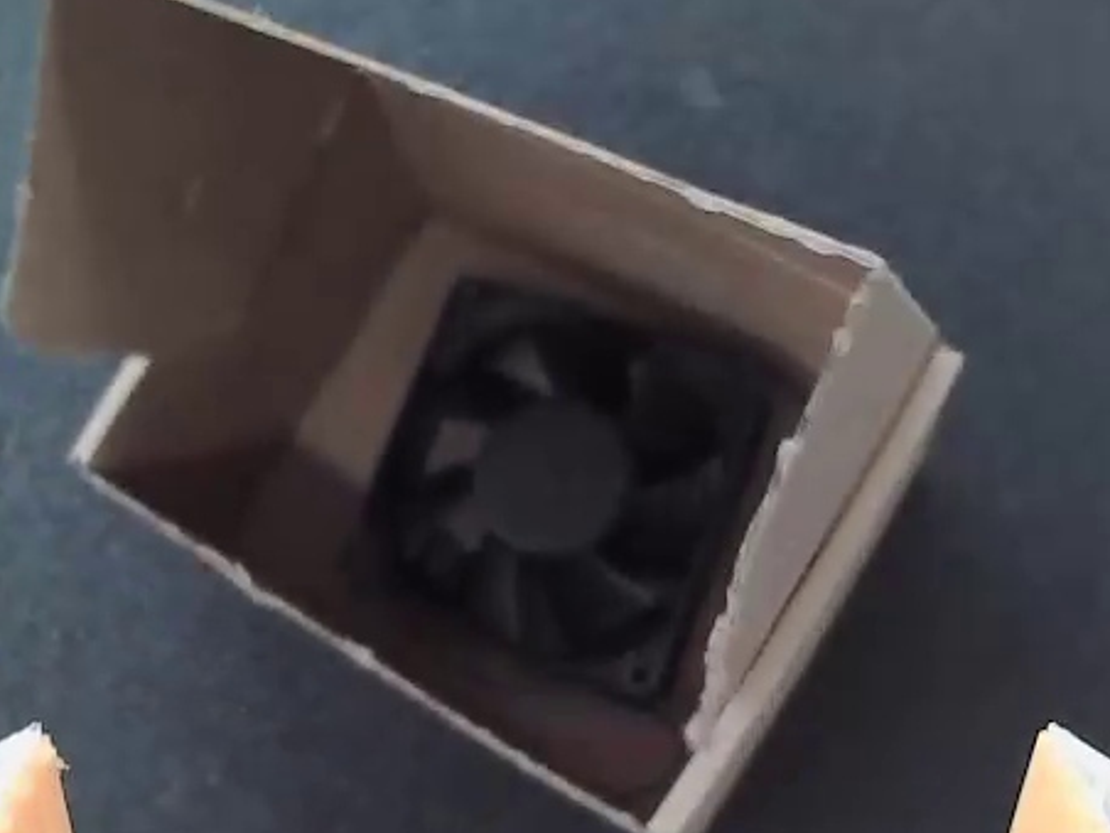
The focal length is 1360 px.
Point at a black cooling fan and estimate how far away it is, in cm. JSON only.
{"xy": [561, 482], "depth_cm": 35.8}
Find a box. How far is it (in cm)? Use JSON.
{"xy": [254, 207], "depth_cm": 32.9}
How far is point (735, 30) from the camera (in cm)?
41.0
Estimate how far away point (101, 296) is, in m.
0.294
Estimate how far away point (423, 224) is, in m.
0.411
